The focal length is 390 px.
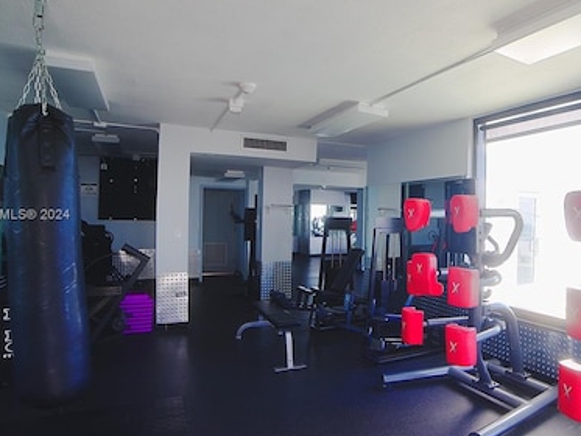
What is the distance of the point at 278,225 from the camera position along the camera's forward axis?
6.99 meters

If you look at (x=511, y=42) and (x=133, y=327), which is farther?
(x=133, y=327)

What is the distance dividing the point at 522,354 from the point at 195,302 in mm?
5336

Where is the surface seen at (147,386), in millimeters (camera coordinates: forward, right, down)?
(3618, -1139, 1426)

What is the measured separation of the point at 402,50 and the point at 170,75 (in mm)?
2012

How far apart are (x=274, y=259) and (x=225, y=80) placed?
3.86 m

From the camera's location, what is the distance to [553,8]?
181 centimetres

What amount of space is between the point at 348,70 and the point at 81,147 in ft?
18.6

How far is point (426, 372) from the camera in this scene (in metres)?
3.29

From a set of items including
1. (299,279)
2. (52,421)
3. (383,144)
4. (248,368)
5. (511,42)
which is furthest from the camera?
(299,279)

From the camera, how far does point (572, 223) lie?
6.01 feet

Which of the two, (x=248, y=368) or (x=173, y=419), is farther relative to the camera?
(x=248, y=368)

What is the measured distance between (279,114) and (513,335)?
3.49 meters

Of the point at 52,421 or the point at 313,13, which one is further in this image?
the point at 52,421

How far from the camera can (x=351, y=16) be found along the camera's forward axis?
88.1 inches

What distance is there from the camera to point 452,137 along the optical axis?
4556 mm

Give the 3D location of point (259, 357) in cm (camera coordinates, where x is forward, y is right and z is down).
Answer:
(420, -26, 145)

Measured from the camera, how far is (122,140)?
6.80 meters

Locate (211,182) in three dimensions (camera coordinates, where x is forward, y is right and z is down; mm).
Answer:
(10071, -1766, -860)

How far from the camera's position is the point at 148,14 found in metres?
2.48

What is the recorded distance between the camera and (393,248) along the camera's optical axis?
5096 millimetres

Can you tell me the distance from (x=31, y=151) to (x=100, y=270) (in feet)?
16.6

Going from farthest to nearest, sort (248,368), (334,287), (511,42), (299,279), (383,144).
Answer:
(299,279)
(383,144)
(334,287)
(248,368)
(511,42)
